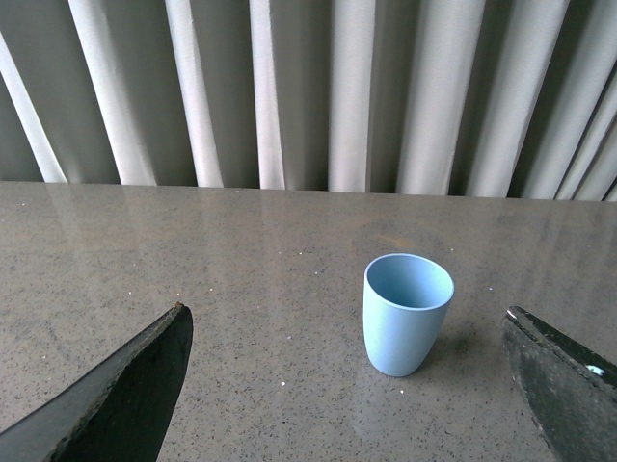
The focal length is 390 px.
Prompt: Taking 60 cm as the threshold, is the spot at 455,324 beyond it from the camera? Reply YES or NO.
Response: NO

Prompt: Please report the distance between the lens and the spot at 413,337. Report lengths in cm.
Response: 32.8

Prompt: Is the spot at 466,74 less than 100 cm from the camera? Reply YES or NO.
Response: YES

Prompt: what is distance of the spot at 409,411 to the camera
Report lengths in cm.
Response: 34.0

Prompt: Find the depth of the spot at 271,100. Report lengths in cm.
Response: 60.9

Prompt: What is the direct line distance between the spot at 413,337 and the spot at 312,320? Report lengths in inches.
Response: 5.4

